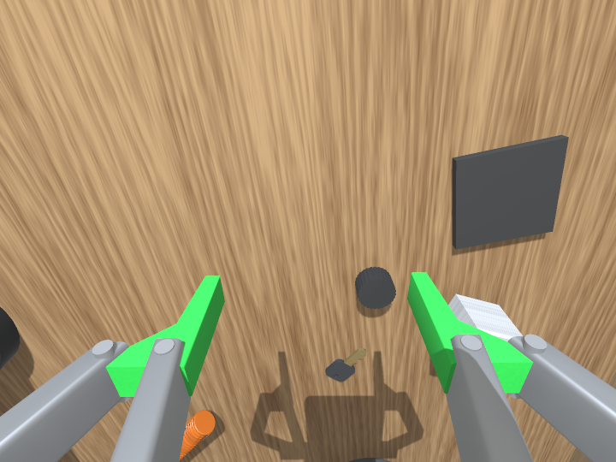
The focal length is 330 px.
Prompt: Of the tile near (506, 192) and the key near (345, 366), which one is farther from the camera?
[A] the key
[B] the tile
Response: [A]

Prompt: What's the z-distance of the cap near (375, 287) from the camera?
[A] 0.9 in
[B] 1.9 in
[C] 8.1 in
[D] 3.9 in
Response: [C]

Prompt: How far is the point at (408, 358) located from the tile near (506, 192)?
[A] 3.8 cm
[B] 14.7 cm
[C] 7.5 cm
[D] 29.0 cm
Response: [B]

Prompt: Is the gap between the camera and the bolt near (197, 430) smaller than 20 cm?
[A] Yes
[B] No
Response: [B]

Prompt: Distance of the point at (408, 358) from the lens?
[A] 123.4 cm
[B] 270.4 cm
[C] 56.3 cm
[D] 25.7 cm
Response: [D]

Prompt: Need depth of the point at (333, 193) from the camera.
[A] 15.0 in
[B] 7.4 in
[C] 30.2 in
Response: [B]

